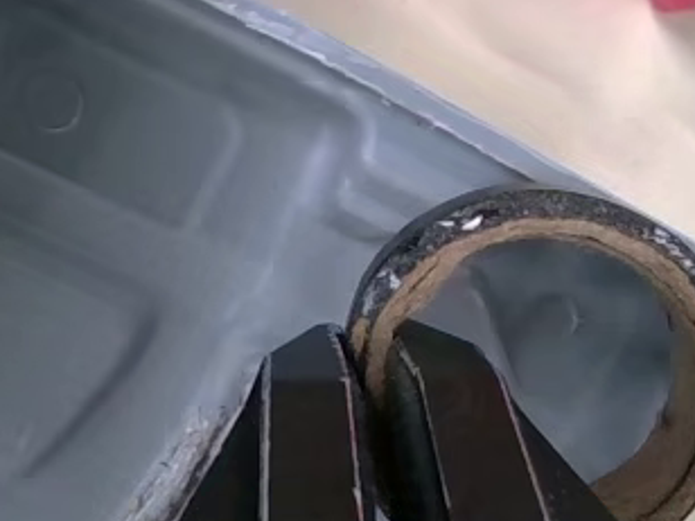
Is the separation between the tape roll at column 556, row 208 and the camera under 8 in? yes
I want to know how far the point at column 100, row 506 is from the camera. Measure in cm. 11.2
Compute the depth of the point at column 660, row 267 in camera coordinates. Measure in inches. 3.7
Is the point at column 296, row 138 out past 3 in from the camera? yes
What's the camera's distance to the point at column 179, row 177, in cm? 11.0
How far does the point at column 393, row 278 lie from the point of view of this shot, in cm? 9.4
